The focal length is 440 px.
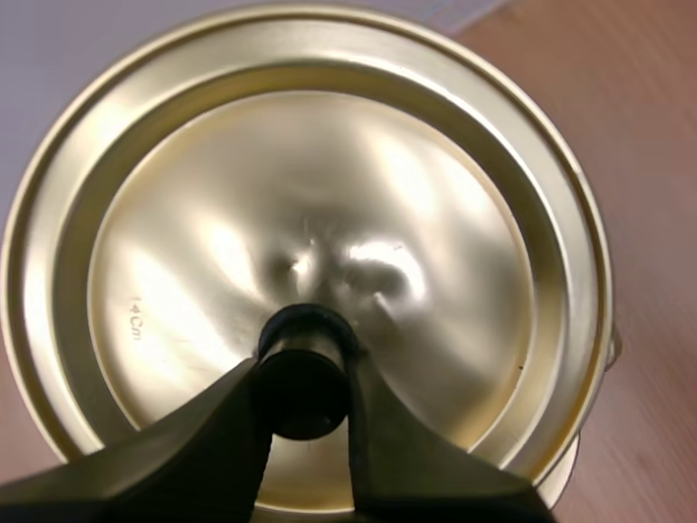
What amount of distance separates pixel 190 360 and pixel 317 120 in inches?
3.75

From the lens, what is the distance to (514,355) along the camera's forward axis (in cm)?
15.2

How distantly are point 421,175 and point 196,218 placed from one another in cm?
7.9

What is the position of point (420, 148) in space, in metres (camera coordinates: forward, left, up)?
(0.148, -0.024, 0.038)

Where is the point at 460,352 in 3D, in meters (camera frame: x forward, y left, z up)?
(0.154, -0.040, -0.032)

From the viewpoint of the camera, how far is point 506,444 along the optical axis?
0.147 m

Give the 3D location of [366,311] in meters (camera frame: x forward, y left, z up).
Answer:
(0.152, -0.006, -0.018)

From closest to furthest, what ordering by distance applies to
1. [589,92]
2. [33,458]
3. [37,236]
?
[37,236], [589,92], [33,458]

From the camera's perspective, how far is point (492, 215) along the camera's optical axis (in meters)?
0.148

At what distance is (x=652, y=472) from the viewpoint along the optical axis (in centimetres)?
26.9

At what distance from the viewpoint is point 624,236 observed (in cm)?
28.0

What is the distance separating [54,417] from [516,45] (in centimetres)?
33.0

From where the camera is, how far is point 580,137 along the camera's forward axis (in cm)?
28.8

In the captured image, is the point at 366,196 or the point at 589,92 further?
the point at 589,92

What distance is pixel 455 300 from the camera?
0.501 feet

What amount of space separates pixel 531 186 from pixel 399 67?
5.7cm

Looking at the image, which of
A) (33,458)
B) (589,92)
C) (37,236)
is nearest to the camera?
(37,236)

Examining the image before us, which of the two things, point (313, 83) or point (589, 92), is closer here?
point (313, 83)

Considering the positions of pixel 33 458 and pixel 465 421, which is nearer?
pixel 465 421

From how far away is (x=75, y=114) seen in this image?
0.138 m

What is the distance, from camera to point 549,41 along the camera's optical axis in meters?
0.293

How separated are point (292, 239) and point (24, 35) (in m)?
0.328

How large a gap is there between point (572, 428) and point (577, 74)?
247 millimetres
